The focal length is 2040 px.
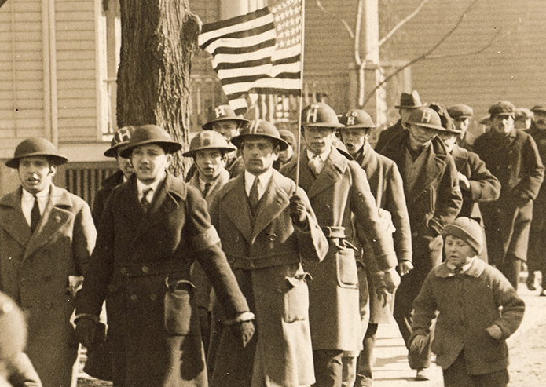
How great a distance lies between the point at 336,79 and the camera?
132 feet

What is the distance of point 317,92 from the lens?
40.2 metres

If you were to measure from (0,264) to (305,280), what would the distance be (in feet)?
6.72

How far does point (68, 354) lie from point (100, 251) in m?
1.27

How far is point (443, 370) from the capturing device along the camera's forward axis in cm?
1259

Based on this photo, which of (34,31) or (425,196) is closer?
(425,196)

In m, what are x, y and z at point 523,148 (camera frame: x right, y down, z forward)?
(2.78, -0.50, 22.55)

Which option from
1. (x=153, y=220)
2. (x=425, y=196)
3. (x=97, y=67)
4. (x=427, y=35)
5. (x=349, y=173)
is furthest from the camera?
(x=427, y=35)

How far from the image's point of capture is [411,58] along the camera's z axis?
2213 inches

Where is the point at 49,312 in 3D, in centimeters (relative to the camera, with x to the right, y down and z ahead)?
(-136, 72, 1239)

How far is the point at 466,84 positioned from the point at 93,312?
46.9 metres

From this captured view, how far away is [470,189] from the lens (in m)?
19.3

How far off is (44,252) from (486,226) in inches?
436

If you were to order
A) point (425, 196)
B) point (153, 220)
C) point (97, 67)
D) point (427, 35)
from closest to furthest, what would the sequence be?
point (153, 220) → point (425, 196) → point (97, 67) → point (427, 35)

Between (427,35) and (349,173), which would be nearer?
(349,173)

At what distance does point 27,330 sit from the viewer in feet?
40.6

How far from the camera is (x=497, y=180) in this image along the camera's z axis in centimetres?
2060

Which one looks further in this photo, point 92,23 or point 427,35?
point 427,35

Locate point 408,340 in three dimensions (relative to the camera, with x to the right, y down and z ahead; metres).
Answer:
(1.13, 1.23, 17.06)

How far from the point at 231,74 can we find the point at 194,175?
2.92 feet

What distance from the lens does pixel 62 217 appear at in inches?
496

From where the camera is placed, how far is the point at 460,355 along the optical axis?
1249cm

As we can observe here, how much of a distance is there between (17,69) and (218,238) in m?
25.5
